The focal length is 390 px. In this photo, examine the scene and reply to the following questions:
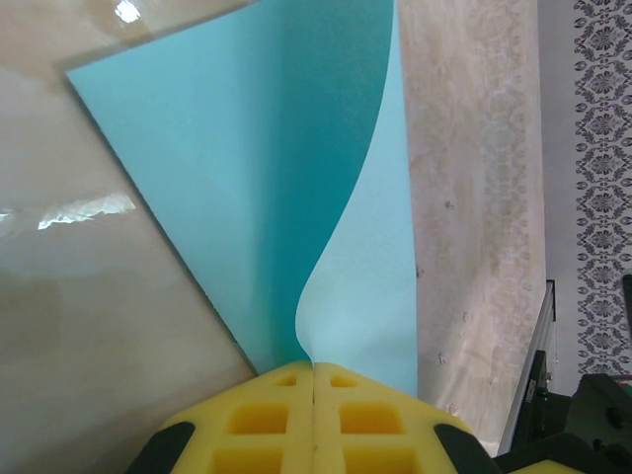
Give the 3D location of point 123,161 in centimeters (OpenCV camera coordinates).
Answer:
(-3.1, -1.3, 6.5)

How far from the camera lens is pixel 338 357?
0.355 feet

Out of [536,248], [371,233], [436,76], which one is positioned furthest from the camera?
[536,248]

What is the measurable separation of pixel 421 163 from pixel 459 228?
67mm

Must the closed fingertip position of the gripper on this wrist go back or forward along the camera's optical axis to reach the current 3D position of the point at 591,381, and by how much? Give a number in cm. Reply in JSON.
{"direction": "forward", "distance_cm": 3.3}

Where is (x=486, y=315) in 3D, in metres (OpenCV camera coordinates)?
(0.126, 0.054, 0.276)

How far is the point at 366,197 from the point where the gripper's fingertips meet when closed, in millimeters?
56

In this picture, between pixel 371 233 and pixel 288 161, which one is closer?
pixel 288 161

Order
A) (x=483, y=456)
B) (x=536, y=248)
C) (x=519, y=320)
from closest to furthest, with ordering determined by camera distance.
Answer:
1. (x=483, y=456)
2. (x=519, y=320)
3. (x=536, y=248)

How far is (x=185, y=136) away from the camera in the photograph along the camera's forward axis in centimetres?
7.3

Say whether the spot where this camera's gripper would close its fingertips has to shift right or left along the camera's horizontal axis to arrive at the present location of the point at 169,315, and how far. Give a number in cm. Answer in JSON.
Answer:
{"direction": "left", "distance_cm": 2.8}

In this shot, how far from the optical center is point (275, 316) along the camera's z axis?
0.092 m

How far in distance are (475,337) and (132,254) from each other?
24.0 cm

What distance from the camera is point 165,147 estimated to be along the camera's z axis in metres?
0.070

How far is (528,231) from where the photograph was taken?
44.1 centimetres

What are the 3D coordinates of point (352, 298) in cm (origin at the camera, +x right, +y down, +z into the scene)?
(1.2, 1.7, 11.3)

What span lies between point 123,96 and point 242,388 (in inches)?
2.26

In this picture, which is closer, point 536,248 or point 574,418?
point 574,418

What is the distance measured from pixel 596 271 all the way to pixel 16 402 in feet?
2.550

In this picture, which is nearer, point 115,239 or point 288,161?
point 115,239

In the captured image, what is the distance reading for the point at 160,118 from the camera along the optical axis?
0.228ft

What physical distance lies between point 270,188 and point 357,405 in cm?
4.9

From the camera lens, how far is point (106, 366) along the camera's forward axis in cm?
6.4

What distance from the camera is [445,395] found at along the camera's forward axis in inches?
8.06

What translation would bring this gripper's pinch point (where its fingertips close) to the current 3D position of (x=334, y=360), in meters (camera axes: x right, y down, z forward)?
(0.006, -0.001, 0.013)

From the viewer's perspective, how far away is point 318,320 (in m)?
0.101

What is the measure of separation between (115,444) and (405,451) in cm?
4.8
